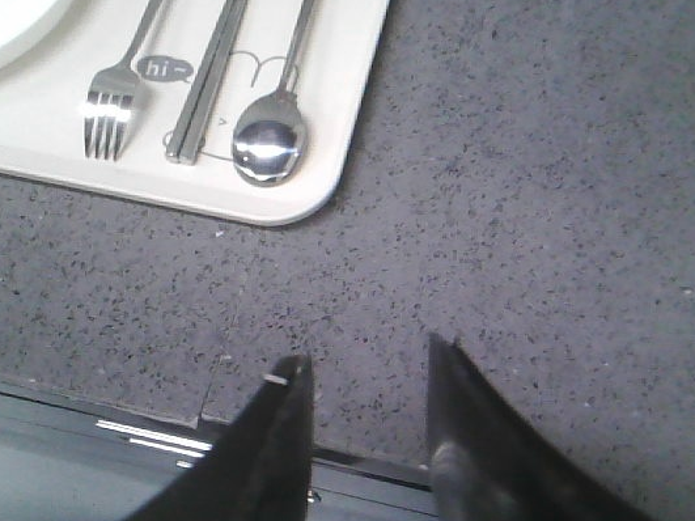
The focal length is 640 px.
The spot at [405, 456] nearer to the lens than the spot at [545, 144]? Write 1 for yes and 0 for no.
1
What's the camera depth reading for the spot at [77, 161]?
33.2 centimetres.
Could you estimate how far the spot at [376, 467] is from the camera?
27.1 centimetres.
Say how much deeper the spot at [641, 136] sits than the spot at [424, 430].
5.5 centimetres.
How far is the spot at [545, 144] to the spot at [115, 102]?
22.3 centimetres.
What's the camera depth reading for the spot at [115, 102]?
33.4 centimetres.
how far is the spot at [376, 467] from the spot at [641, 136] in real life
21.3 centimetres.
